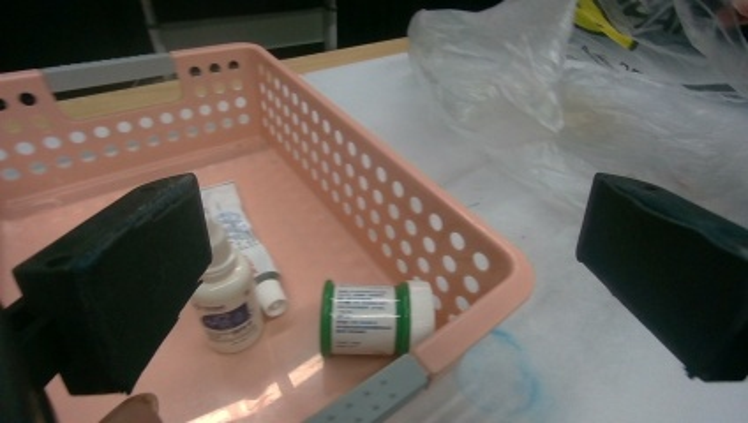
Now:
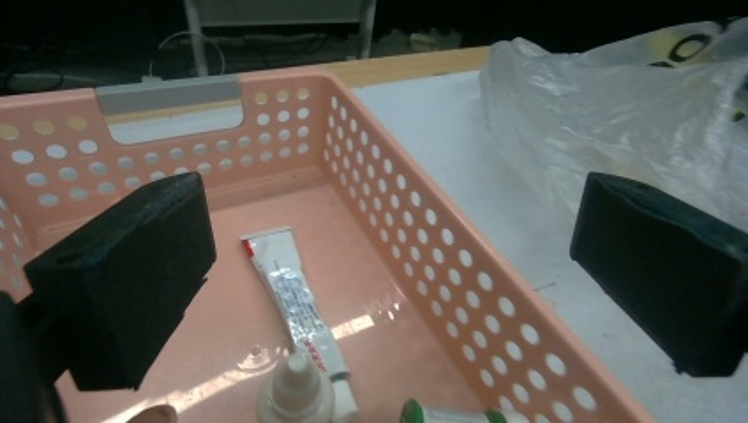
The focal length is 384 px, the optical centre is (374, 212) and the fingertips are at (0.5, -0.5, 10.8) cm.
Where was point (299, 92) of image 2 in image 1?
[229, 64]
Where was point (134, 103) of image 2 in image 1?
[78, 80]
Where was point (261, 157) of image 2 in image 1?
[206, 128]
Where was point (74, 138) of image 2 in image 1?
[26, 114]
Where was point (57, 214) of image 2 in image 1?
[20, 188]
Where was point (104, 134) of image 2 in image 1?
[54, 110]
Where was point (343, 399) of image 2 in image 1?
[271, 291]
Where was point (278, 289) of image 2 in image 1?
[218, 222]
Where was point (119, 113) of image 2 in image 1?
[65, 90]
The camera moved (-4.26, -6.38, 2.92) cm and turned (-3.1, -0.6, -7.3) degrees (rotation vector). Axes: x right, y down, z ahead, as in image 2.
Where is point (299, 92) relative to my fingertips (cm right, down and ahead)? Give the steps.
In image 1: (229, 64)
Lens distortion: small
Corrected for the turn = (229, 64) rotated by (3.1, 0.6, 7.3) degrees = (252, 23)
Shift in y = 23 - 92 = -69 px
Pixels from centre = 23 - 212 = -189 px
Depth = (focal length * move down - pixels from centre * move ahead) / shift = (384 * (-6.38) - (-189) * 2.92) / (-69) = (-2449.92 - (-551.88)) / (-69) = -1898.04 / (-69) = 27.5 cm
Right of the camera = (x - centre x) * depth / focal length = (299 - 374) * 27.5 / 384 = -5.4 cm
Down from the camera = (y - centre y) * depth / focal length = (92 - 212) * 27.5 / 384 = -8.6 cm
Offset = (right, down, depth) - fingertips = (-5.4, -8.6, 27.5) - (0.5, -0.5, 10.8) = (-5.9, -8.1, 16.7) cm
If I closed now, would that point be between the fingertips? no
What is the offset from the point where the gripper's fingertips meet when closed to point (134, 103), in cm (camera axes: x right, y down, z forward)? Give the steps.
In image 1: (78, 80)
Lens distortion: small
Corrected for the turn = (78, 80) rotated by (3.1, 0.6, 7.3) degrees = (98, 20)
Shift in y = 20 - 103 = -83 px
Pixels from centre = 20 - 212 = -192 px
Depth = (focal length * move down - pixels from centre * move ahead) / shift = (384 * (-6.38) - (-192) * 2.92) / (-83) = (-2449.92 - (-560.64)) / (-83) = -1889.28 / (-83) = 22.8 cm
Right of the camera ~ -14.4 cm
Down from the camera ~ -6.5 cm
Offset = (right, down, depth) - fingertips = (-14.4, -6.5, 22.8) - (0.5, -0.5, 10.8) = (-14.9, -6.0, 12.0) cm
If I closed now, would that point be between the fingertips? no
